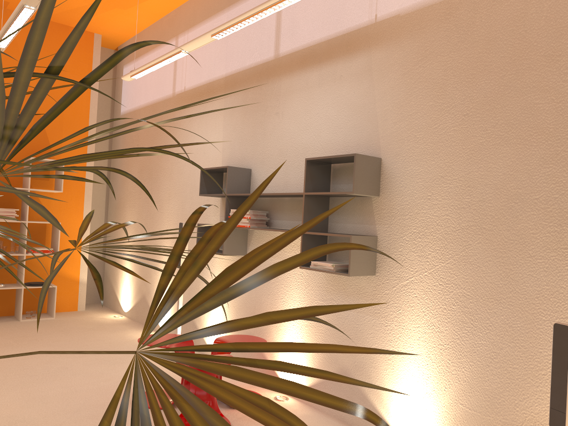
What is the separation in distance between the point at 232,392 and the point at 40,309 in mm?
1358

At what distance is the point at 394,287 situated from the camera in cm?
317

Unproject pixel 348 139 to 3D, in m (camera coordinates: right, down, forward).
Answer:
(0.46, -0.53, 3.56)

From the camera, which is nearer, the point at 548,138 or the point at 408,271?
the point at 548,138

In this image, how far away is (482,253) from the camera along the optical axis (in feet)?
8.91

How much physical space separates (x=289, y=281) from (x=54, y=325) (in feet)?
11.3

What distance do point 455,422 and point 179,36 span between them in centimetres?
492

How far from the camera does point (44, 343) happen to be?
16.6ft

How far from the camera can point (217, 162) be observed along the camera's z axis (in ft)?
16.2

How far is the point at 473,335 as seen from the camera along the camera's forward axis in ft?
8.95

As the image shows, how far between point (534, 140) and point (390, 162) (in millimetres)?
932

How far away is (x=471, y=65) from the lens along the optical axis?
2.83 m

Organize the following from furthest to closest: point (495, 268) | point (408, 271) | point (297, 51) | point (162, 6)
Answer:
point (162, 6)
point (297, 51)
point (408, 271)
point (495, 268)

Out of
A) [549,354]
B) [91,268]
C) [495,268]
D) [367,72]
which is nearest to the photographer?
[91,268]

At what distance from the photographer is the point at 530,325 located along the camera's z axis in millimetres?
2496

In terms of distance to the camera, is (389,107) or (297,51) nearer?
(389,107)

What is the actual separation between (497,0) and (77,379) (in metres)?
4.05

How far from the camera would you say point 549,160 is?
97.0 inches

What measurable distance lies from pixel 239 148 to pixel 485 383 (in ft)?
9.59

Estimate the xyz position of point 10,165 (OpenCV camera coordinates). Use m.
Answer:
(-3.45, -0.60, 6.20)

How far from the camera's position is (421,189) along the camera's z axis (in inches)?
120

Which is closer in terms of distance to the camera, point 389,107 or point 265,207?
point 389,107

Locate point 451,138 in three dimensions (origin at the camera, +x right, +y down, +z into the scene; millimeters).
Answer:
(988, -441, 2905)
